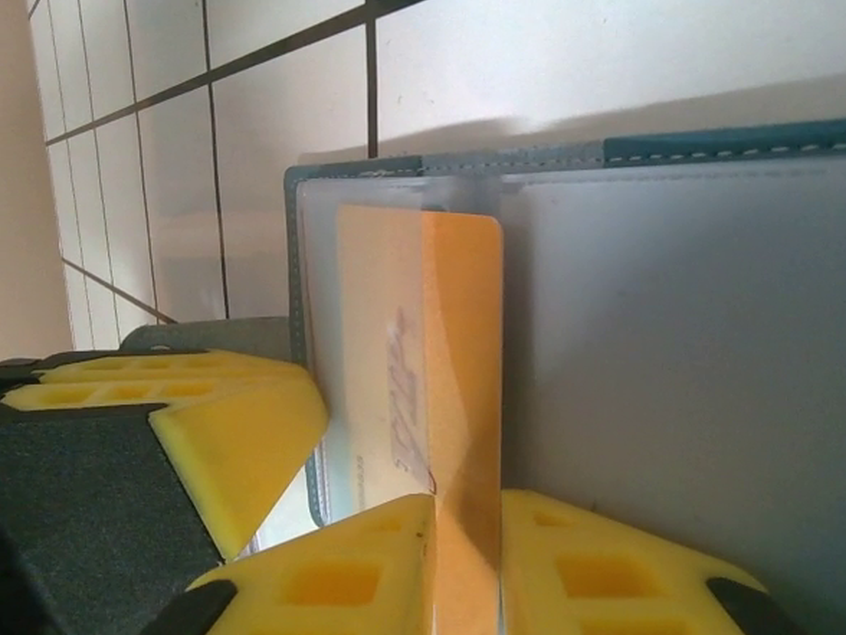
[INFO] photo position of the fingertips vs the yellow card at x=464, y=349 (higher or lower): lower
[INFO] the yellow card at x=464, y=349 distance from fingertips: 2.9 centimetres
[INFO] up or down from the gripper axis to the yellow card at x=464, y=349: up
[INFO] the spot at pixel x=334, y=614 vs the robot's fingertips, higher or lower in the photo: lower
